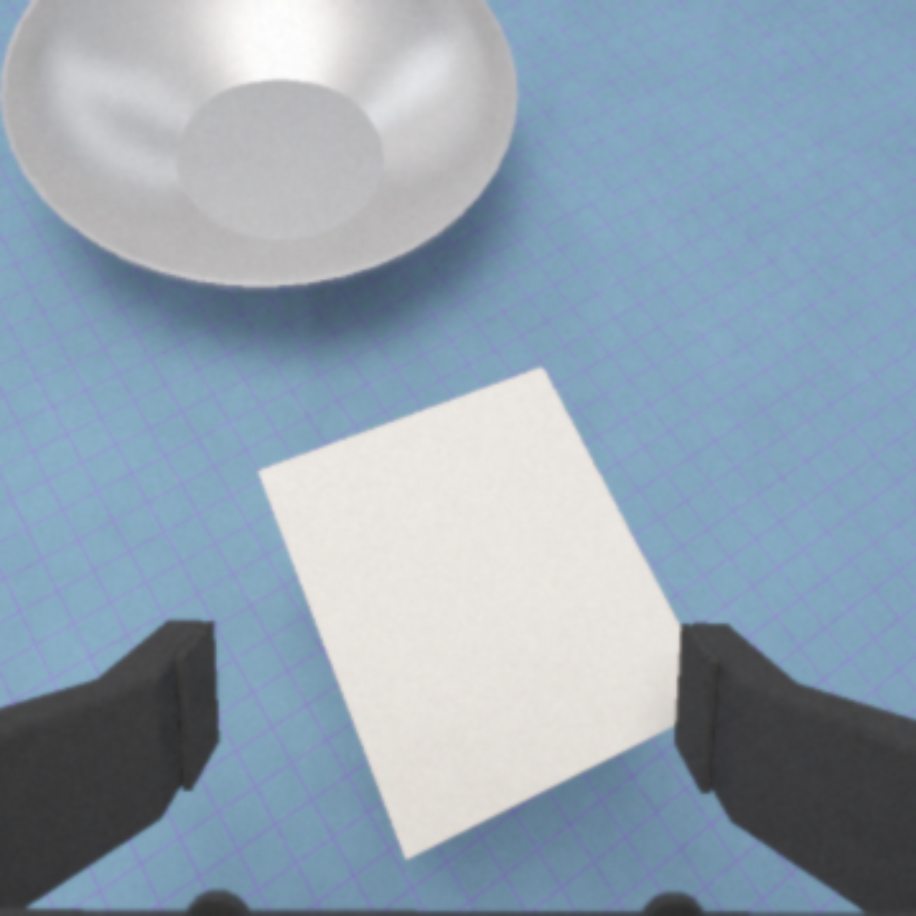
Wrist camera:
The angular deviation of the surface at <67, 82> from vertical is 47°.
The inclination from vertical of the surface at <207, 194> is 89°.
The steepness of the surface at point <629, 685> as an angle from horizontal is 0°.
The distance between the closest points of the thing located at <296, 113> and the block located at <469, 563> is 2.4in.
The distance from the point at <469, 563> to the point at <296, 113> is 8.1in.
